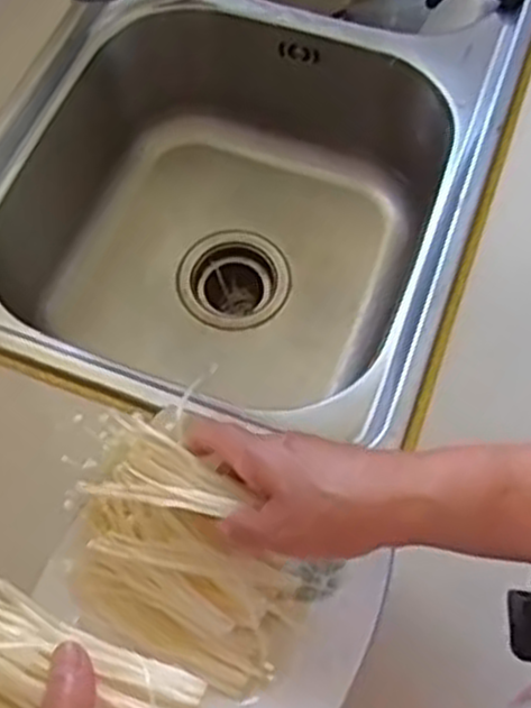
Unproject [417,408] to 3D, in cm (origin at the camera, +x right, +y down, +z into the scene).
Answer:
(10.3, 3.7, 63.5)

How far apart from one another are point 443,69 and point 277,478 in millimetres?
483

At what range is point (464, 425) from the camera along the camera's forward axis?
44.61 inches

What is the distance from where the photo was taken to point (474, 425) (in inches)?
44.44

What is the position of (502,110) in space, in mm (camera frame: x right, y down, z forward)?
(193, -199, 737)

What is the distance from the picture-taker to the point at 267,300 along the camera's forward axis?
897mm

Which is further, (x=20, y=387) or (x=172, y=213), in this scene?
(x=172, y=213)

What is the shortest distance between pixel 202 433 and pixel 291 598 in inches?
4.75

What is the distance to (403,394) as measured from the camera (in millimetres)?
639

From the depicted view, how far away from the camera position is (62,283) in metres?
0.841

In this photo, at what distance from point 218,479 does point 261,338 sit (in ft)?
1.141

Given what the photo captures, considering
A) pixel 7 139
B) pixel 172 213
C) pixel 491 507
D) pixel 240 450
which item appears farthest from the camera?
pixel 172 213

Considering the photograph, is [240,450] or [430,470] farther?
[240,450]

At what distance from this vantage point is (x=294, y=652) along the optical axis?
0.546 m

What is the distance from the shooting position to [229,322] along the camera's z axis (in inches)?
34.52

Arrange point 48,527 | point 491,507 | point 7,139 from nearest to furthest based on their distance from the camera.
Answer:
point 491,507 → point 48,527 → point 7,139

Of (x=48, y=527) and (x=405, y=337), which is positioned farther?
(x=405, y=337)

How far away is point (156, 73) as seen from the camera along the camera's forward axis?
33.61 inches

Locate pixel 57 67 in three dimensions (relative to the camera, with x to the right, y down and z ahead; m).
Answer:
(-0.193, -0.267, 0.807)

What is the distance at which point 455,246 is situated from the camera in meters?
0.687

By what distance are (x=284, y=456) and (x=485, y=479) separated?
0.327ft

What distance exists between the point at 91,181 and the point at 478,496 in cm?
57.0

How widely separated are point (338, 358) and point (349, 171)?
0.648 ft
